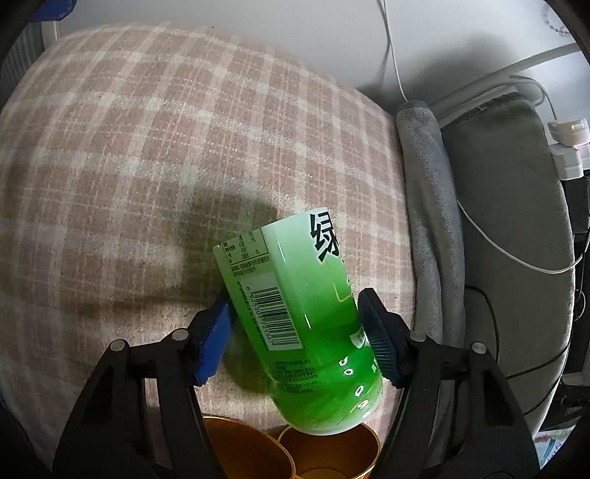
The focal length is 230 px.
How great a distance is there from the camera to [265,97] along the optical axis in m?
0.159

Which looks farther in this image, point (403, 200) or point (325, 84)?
point (403, 200)

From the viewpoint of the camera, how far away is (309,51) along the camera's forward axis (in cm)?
22.4

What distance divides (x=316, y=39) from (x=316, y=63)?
0.138 ft

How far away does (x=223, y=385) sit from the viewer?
112mm

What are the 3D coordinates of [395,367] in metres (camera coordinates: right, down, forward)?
(0.034, 0.047, 0.063)

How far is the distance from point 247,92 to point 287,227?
133mm

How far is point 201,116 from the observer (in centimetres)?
12.9

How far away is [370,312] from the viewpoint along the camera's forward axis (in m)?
0.094

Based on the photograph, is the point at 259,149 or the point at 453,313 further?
the point at 453,313

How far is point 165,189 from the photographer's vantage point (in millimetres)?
112

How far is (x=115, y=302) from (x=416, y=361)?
0.140 metres

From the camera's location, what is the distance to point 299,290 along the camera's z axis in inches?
3.25

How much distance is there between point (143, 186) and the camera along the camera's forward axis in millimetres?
106

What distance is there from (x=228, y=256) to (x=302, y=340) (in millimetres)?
45

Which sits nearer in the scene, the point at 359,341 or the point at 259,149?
the point at 359,341

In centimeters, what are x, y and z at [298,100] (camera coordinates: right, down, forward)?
(0.2, -11.8, 17.7)

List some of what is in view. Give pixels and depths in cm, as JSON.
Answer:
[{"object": "green labelled cup", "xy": [306, 324], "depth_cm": 8.3}, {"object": "grey blanket", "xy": [428, 221], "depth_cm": 21.4}]
